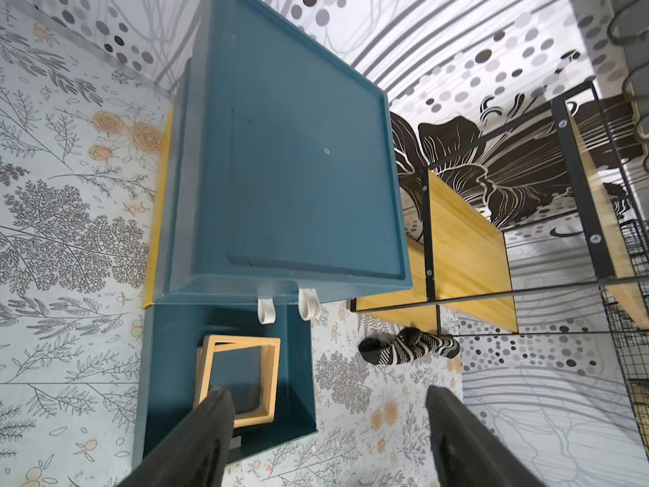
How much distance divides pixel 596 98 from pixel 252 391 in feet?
1.771

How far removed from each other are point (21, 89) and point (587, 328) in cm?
101.1

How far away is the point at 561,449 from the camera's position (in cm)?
57.0

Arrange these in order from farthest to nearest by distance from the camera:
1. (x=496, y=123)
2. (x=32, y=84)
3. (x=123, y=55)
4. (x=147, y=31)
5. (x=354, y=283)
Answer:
(x=496, y=123) → (x=123, y=55) → (x=147, y=31) → (x=32, y=84) → (x=354, y=283)

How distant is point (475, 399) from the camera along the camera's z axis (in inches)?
28.51

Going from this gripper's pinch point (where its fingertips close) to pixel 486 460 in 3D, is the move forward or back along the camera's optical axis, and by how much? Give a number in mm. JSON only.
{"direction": "back", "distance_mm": 32}

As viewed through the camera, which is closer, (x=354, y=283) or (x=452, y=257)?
(x=354, y=283)

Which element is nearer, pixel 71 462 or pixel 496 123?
pixel 71 462

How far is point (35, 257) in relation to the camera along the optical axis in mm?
262

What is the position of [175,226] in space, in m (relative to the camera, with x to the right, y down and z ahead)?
(-0.107, -0.011, 0.195)

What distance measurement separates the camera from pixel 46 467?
0.235 m

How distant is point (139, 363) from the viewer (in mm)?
292

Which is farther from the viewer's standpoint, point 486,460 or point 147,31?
point 147,31

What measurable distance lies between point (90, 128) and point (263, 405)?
378 millimetres

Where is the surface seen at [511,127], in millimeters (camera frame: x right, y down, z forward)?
(279, -163, 408)

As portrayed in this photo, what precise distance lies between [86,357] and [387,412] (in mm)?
467

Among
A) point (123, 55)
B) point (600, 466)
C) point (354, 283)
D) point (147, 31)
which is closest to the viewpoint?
point (354, 283)

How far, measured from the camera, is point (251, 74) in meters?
0.195

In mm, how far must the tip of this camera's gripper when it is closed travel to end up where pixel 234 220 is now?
106

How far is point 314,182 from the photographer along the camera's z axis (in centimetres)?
21.1

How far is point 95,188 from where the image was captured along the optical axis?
30.5 cm

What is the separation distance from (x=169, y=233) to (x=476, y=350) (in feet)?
2.712

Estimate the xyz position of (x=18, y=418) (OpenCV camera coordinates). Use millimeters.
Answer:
(-264, 141, 232)

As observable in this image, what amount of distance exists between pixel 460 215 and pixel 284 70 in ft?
1.316

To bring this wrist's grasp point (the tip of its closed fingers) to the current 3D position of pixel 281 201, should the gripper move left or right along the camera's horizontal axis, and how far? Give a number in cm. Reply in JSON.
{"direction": "left", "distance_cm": 2.9}

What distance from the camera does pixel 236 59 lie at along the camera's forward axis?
0.617 feet

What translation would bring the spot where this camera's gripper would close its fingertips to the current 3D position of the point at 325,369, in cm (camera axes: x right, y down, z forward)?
(0.1, 14.0, 34.6)
